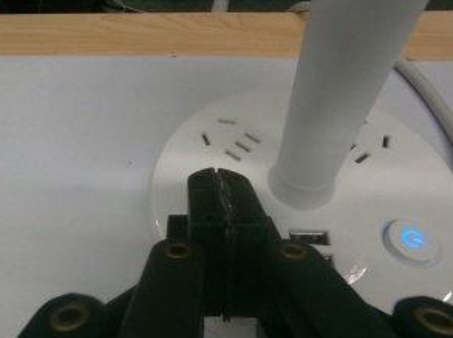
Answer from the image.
Measured across, the small button at pixel [410, 239] comes to 1.8 cm.
